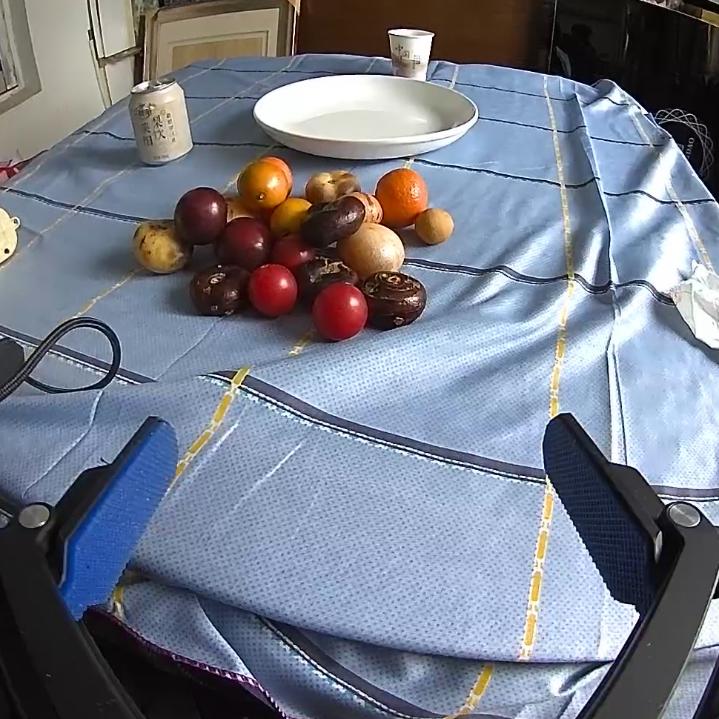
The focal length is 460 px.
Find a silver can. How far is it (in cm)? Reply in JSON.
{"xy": [156, 101], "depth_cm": 41.9}
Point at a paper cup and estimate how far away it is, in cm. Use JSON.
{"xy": [406, 44], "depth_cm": 63.6}
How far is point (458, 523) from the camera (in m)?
0.172
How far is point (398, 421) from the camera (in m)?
0.218
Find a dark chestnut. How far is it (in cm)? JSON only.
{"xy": [394, 296], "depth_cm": 27.2}
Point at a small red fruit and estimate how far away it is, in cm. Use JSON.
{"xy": [341, 309], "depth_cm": 25.3}
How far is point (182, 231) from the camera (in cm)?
29.8
